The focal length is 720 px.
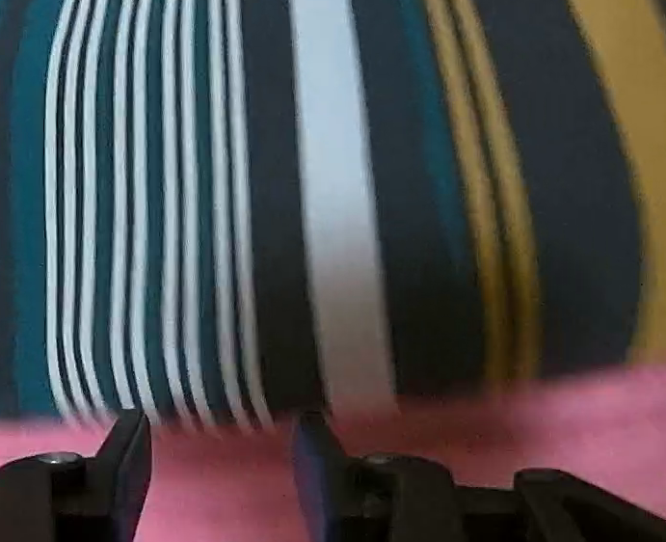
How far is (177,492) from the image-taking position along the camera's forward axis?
21.8 centimetres

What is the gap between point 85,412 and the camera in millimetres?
221

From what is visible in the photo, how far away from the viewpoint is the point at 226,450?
0.731ft

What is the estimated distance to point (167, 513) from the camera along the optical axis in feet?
0.709

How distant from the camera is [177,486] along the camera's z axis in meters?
0.219
